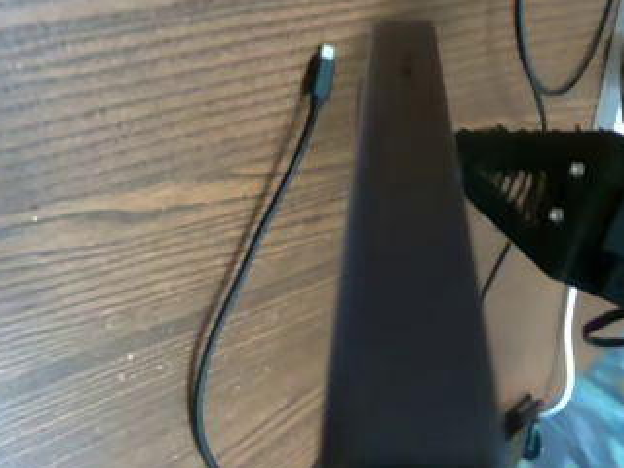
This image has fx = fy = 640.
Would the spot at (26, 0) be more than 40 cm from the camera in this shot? No.
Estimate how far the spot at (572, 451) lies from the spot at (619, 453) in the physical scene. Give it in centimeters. 10.2 cm.
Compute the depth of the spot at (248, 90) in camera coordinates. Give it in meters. 0.313 m.
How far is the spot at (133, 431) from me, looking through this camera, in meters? 0.342 m.
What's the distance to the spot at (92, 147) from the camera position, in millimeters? 272 mm.
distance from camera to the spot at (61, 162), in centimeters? 26.6 cm.
